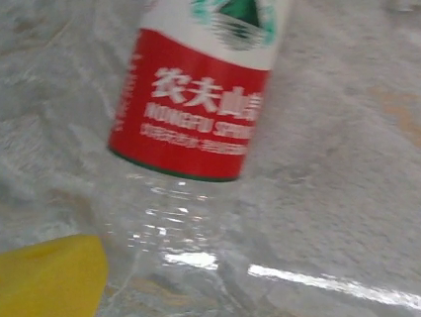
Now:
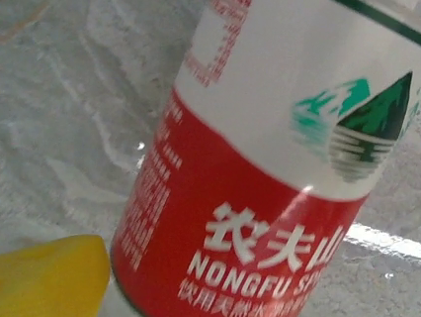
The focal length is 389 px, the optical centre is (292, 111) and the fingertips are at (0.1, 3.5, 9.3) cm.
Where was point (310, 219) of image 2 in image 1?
[213, 73]
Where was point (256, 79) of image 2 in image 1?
out of view
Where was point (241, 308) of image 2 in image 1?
[178, 137]
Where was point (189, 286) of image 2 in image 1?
[146, 125]
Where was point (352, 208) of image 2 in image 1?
[246, 75]
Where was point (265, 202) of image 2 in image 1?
[183, 61]
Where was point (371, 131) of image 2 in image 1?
[237, 16]
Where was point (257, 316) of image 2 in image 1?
[190, 144]
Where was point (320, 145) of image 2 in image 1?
[207, 24]
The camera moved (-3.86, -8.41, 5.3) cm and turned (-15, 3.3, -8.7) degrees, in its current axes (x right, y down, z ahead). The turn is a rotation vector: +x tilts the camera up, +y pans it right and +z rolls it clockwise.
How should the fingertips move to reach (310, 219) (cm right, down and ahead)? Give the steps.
Same point in image 1: (213, 73)
Lens distortion: small
With the camera's turn undone = (213, 73) rotated by (15, -3.3, 8.7) degrees = (199, -51)
Shift in y = -51 - 219 = -270 px
Pixels from centre = -51 - 111 = -162 px
Depth = (focal length * move down - pixels from centre * move ahead) / shift = (389 * (-8.41) - (-162) * 5.3) / (-270) = (-3271.49 - (-858.6)) / (-270) = -2412.89 / (-270) = 8.9 cm
Right of the camera = (x - centre x) * depth / focal length = (310 - 292) * 8.9 / 389 = 0.4 cm
Down from the camera = (y - centre y) * depth / focal length = (219 - 111) * 8.9 / 389 = 2.5 cm
From the fingertips = (right, down, depth) - fingertips = (0.4, 2.5, 8.9) - (0.1, 3.5, 9.3) = (0.3, -1.0, -0.4) cm
Between the fingers? maybe
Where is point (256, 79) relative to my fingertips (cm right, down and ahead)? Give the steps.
Same point in image 1: out of view, so can't triangulate
Estimated depth ≈ 8.1 cm
Right of the camera = (x - centre x) * depth / focal length = (256 - 292) * 8.1 / 389 = -0.7 cm
Down from the camera = (y - centre y) * depth / focal length = (79 - 111) * 8.1 / 389 = -0.7 cm
From the fingertips = (right, down, depth) - fingertips = (-0.7, -0.7, 8.1) - (0.1, 3.5, 9.3) = (-0.8, -4.2, -1.2) cm
Between the fingers? no
